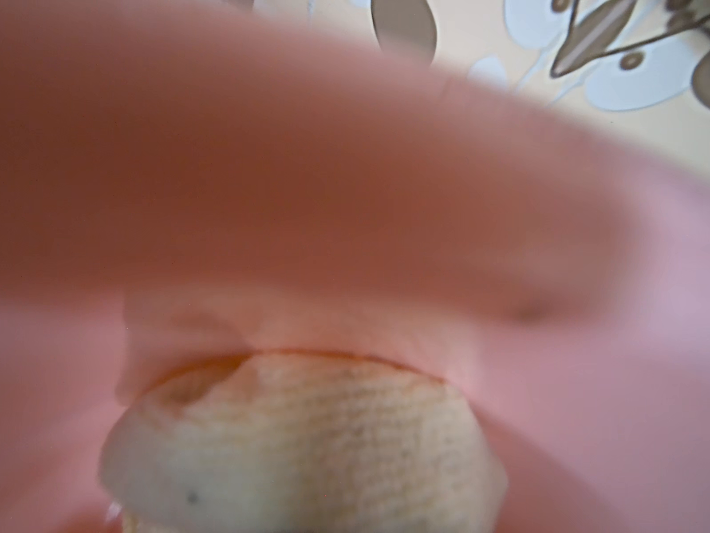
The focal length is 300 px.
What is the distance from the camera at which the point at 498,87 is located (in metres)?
0.36

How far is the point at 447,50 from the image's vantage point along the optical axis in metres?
0.35

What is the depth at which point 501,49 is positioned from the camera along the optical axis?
1.112ft

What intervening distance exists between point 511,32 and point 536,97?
0.243 ft

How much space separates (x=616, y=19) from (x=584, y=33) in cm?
2.5

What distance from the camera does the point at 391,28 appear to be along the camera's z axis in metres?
0.37

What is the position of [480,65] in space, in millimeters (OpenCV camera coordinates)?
(146, -220, 354)

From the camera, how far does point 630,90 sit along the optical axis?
1.076 ft

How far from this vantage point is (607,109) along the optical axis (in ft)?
1.14

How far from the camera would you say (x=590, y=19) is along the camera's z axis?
302 mm

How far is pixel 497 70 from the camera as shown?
13.85 inches

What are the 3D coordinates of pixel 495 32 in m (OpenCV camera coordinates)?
(0.155, -0.242, 0.333)

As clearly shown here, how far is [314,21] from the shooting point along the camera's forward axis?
396 millimetres

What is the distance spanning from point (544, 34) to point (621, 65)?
0.08 m

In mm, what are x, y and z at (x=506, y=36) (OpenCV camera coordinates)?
(167, -236, 331)
